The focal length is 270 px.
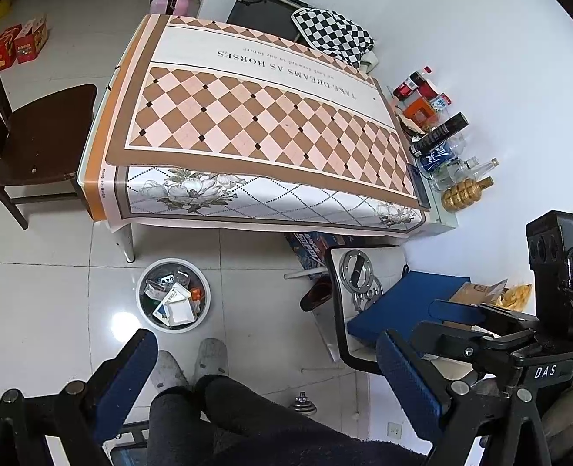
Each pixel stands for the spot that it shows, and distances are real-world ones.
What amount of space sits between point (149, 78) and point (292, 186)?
419 millimetres

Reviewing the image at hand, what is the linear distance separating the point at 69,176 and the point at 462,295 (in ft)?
4.150

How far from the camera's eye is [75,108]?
662mm

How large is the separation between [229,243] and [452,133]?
1.051 m

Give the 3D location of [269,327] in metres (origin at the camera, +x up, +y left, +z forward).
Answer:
(-0.444, 0.076, 1.197)

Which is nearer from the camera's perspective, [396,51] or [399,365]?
[399,365]

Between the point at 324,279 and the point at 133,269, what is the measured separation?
3.110 ft

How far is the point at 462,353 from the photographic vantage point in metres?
0.115

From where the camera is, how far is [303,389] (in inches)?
45.96

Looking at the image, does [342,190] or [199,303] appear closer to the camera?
[342,190]

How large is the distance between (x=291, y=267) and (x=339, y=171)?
802 mm

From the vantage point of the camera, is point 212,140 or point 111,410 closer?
point 111,410

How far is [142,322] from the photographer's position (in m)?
0.939

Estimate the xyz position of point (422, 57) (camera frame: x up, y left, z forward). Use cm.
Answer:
(87.4, -68.3, 98.0)

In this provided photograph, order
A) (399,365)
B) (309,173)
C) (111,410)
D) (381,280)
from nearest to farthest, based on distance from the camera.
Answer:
(111,410), (399,365), (309,173), (381,280)

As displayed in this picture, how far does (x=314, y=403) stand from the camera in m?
1.168

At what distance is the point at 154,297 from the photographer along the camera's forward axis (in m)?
0.819

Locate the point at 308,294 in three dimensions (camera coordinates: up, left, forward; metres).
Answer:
(-0.314, -0.114, 1.339)

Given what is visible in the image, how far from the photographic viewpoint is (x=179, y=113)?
483 millimetres

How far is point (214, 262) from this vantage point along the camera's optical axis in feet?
3.859

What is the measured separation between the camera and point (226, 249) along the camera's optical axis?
1.225m

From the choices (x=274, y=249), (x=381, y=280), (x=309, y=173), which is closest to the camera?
(x=309, y=173)
